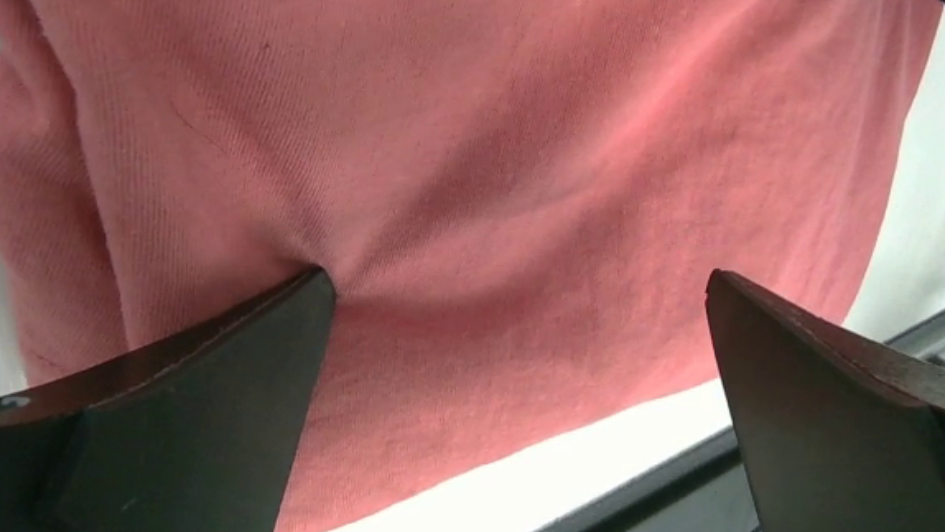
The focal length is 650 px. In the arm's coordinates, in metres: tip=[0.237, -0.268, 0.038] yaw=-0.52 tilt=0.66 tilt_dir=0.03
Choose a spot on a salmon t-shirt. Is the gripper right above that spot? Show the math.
Salmon t-shirt: at (522, 68)
Going straight down, the gripper lands at: (476, 252)
Gap right in the picture ≈ 0.014 m
Gap up in the picture ≈ 0.044 m
Picture right, in the arm's axes = (cos(yaw), sin(yaw)) = (cos(-0.52), sin(-0.52)) = (0.868, -0.497)
Picture up, in the arm's axes = (-sin(yaw), cos(yaw)) = (0.497, 0.868)
Move = gap right · picture right + gap up · picture up = 0.014 · (0.868, -0.497) + 0.044 · (0.497, 0.868) = (0.034, 0.031) m
Target = tip + move = (0.237, -0.268) + (0.034, 0.031) = (0.271, -0.237) m
Length of the move = √(0.034² + 0.031²) = 0.046 m
Lined up (within 0.02 m)? 0.046 ≥ 0.02, so no
